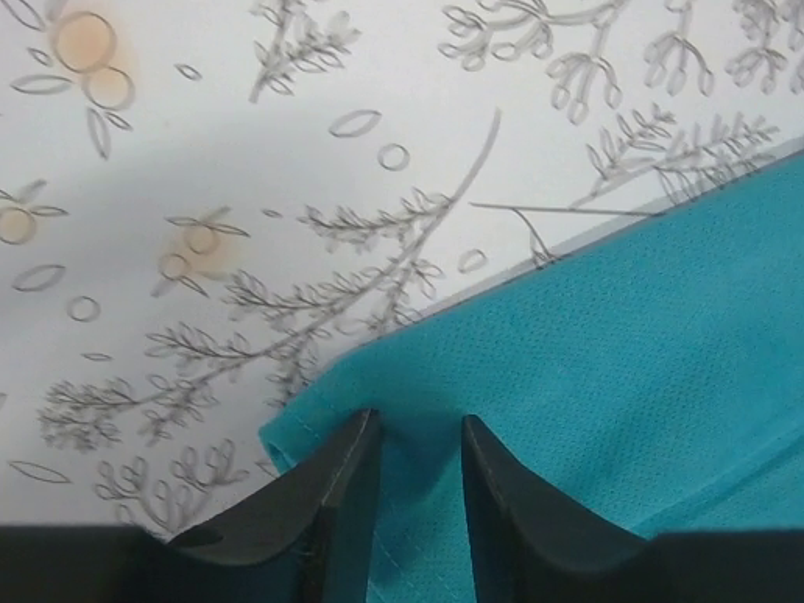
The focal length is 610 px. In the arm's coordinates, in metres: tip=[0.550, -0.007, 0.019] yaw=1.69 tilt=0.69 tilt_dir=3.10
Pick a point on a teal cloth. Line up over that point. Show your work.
Teal cloth: pixel (719, 368)
Spot straight below the gripper: (414, 422)
Gap right in the image ~ 0.082 m
Gap up in the image ~ 0.011 m
Image right, in the arm's axes = (cos(yaw), sin(yaw)) = (cos(1.69), sin(1.69)) = (-0.119, 0.993)
Image up, in the arm's axes = (-sin(yaw), cos(yaw)) = (-0.993, -0.119)
Move = gap right * image right + gap up * image up = 0.082 * (-0.119, 0.993) + 0.011 * (-0.993, -0.119) = (-0.021, 0.080) m
Goal = tip + move = (0.550, -0.007) + (-0.021, 0.080) = (0.529, 0.073) m
Distance to move = sqrt((-0.021)**2 + 0.080**2) = 0.083 m
Lined up before the move (within 0.02 m)? 0.083 >= 0.02, so no
